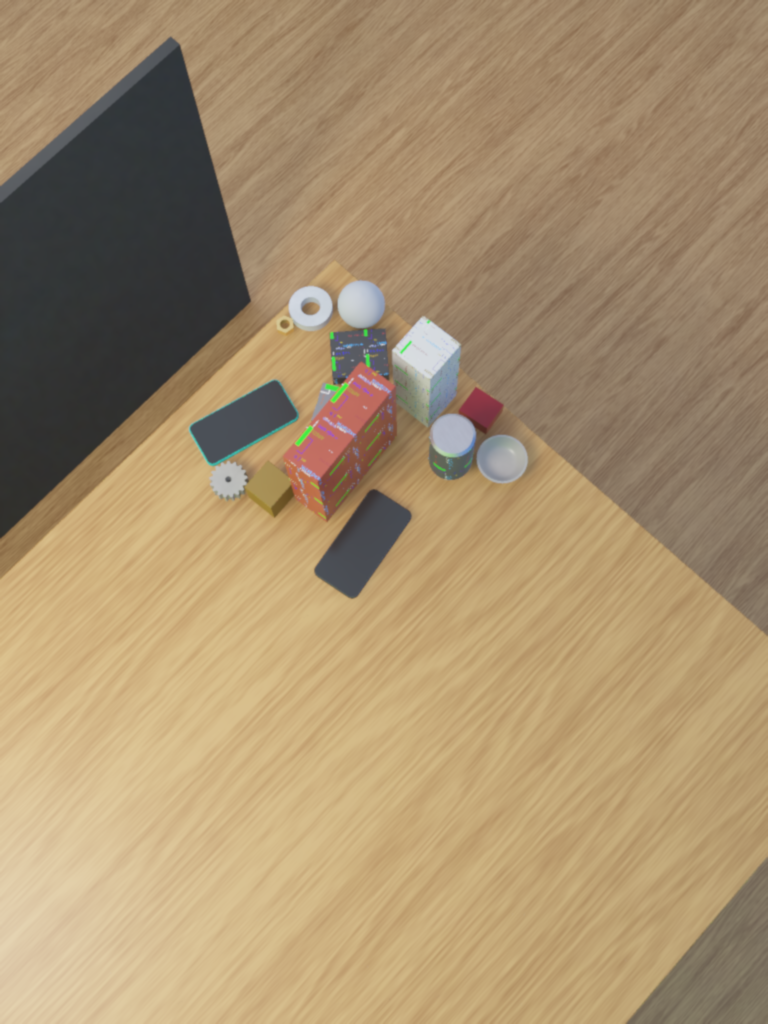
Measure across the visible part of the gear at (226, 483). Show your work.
Physical size ~ 5.6 cm
Edge pixels: (214, 493), (243, 470)
Size in the image = sqrt((243 - 214)**2 + (493 - 470)**2) = 37 px
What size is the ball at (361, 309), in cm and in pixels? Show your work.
Physical size ~ 7.0 cm
Edge pixels: (361, 281), (361, 327)
Size in the image = 327 - 281 = 46 px
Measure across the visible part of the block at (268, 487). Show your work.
Physical size ~ 6.4 cm
Edge pixels: (255, 475), (287, 503)
Size in the image = sqrt((287 - 255)**2 + (503 - 475)**2) = 43 px
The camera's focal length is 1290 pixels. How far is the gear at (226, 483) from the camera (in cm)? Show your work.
Distance = focal length * physical size / size in the image = 1290 * 5.6 / 37 = 195.2 cm
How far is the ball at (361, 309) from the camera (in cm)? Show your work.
Distance = focal length * physical size / size in the image = 1290 * 7.0 / 46 = 196.3 cm
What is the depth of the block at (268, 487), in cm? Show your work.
Distance = focal length * physical size / size in the image = 1290 * 6.4 / 43 = 192.0 cm
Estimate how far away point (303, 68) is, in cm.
288.3
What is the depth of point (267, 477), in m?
1.907
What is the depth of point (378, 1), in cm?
292.6
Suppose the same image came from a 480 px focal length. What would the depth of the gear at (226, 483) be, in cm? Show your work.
Distance = focal length * physical size / size in the image = 480 * 5.6 / 37 = 72.6 cm
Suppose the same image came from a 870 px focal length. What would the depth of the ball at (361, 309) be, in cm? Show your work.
Distance = focal length * physical size / size in the image = 870 * 7.0 / 46 = 132.4 cm
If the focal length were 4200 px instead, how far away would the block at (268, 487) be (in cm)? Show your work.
Distance = focal length * physical size / size in the image = 4200 * 6.4 / 43 = 625.1 cm
